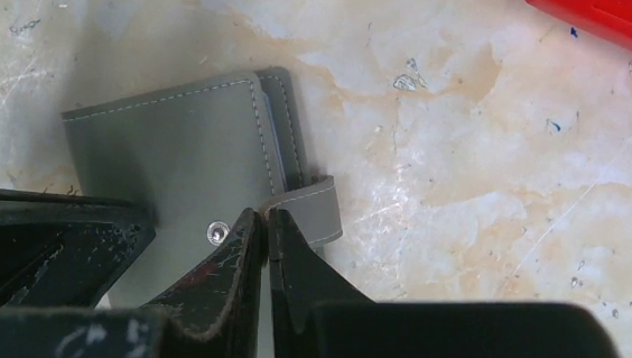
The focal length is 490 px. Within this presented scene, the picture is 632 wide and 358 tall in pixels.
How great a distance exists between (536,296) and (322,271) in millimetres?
134

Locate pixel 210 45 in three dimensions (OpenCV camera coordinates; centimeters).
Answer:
(-3.9, -4.9, 17.2)

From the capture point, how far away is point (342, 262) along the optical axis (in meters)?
0.19

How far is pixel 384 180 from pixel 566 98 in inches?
2.90

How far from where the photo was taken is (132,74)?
0.17m

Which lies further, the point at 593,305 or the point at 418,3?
the point at 593,305

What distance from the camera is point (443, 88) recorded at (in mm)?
180

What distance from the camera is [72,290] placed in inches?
5.51

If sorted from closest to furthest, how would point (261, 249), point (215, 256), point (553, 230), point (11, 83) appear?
point (215, 256), point (261, 249), point (11, 83), point (553, 230)

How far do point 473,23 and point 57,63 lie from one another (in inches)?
6.03

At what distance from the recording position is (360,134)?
18.1cm

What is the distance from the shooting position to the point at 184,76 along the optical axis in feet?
0.57

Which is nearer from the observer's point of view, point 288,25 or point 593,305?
point 288,25

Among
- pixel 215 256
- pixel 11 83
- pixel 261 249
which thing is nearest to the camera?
pixel 215 256

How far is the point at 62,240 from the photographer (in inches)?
5.29

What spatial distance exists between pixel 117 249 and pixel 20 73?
7.8 centimetres

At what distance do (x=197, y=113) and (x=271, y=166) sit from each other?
3.0 cm

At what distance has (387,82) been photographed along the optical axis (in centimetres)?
17.9

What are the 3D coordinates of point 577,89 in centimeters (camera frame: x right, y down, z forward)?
(9.7, -3.3, 18.4)

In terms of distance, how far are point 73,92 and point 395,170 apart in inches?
4.85

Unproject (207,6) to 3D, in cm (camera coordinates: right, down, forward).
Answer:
(-3.9, -6.2, 17.0)

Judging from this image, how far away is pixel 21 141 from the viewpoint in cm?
17.3
